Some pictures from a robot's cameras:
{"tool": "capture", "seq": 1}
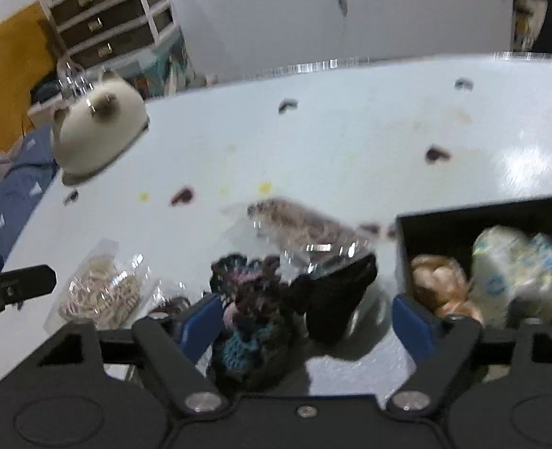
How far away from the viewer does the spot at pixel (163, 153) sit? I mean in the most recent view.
Approx. 0.488 m.
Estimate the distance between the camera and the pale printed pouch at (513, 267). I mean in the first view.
Approx. 0.190 m.
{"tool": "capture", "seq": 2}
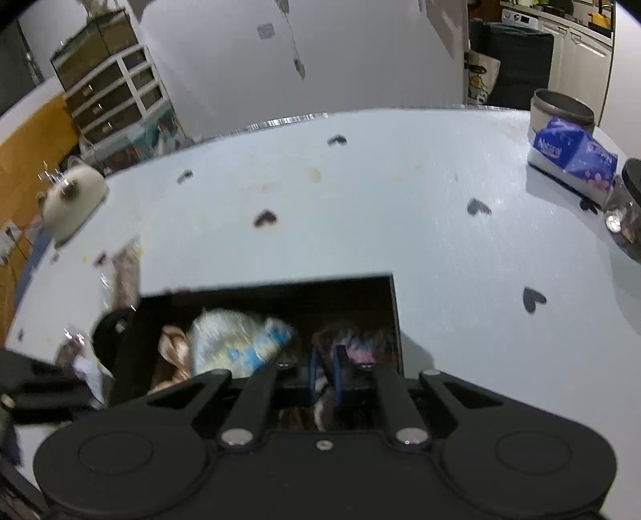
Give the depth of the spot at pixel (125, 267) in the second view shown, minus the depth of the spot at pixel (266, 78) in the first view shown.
-0.232 m.
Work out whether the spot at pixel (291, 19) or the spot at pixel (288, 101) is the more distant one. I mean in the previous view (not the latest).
The spot at pixel (291, 19).
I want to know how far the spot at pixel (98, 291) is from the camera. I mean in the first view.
Approx. 0.310 m.
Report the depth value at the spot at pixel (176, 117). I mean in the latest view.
Approx. 1.006 m.
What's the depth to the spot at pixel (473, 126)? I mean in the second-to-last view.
Approx. 0.365 m.
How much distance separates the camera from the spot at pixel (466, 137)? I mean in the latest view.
Approx. 0.357 m.
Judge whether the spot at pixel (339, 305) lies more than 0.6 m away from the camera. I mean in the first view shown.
No.
